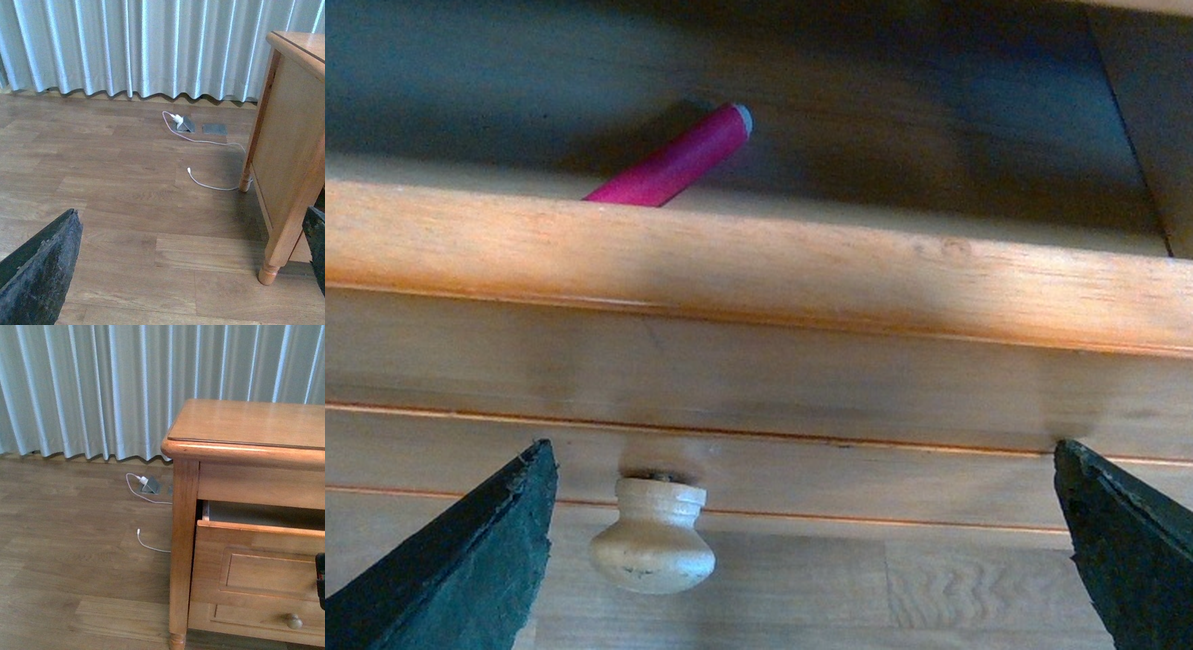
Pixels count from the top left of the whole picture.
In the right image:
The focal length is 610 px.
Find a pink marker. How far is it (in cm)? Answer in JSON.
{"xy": [673, 158], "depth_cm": 18.7}
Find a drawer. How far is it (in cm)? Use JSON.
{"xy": [747, 273], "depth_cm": 6.6}
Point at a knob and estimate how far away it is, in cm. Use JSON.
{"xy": [654, 534], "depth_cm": 10.8}
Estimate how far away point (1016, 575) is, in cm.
44.2
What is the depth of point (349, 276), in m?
0.065
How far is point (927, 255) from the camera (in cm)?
6.6
